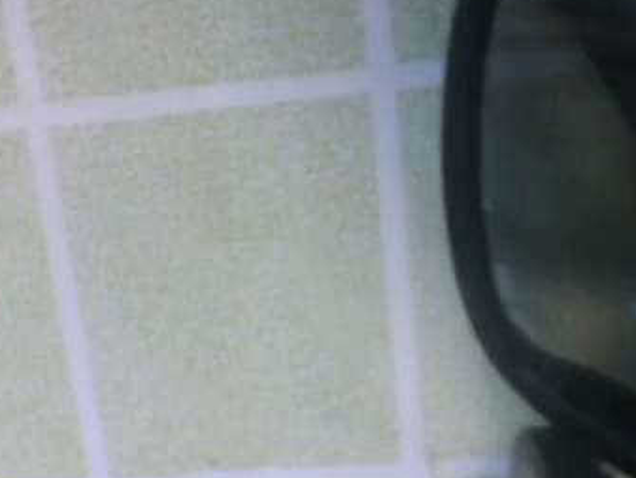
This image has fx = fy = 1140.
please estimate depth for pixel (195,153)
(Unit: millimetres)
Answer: 138mm
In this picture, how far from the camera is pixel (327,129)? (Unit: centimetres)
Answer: 13.6cm
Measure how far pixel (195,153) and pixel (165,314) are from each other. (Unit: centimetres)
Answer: 2.1cm
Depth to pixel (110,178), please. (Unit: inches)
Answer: 5.5in
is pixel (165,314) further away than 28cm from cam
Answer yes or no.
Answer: No
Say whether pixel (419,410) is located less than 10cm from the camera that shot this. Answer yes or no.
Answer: No
